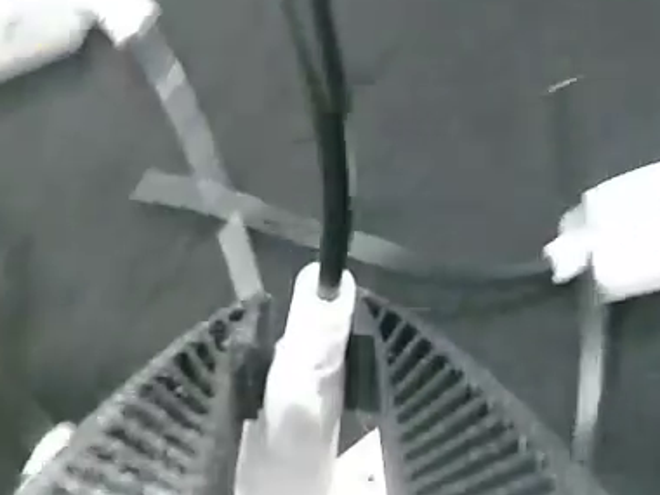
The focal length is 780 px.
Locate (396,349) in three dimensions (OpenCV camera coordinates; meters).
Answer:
(0.010, 0.016, 0.120)

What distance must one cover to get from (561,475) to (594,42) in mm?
203

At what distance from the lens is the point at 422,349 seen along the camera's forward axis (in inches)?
4.62

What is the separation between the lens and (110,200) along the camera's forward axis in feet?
0.87

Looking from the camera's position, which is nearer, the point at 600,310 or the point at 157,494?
the point at 157,494

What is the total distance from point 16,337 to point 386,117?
13.5 centimetres

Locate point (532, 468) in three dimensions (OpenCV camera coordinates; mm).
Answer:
(24, 26, 92)

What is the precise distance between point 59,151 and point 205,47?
0.06 metres

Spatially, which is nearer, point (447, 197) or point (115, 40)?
point (447, 197)

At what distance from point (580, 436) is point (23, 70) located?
233 mm

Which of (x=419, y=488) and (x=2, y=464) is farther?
(x=2, y=464)

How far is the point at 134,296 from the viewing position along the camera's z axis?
247 mm

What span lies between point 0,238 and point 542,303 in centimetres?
17.6

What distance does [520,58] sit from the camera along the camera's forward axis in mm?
260

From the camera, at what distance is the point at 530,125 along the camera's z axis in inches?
9.74

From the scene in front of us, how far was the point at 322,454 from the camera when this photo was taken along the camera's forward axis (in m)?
0.13

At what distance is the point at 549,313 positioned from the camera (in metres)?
0.22

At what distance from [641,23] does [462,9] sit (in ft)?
0.20

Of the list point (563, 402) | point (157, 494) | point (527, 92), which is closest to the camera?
point (157, 494)

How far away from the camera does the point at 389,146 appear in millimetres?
254

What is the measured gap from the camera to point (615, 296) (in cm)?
20.9

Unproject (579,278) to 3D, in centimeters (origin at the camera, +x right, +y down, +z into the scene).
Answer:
(7.1, 0.9, 22.0)

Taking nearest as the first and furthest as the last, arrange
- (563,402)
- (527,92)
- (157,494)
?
1. (157,494)
2. (563,402)
3. (527,92)
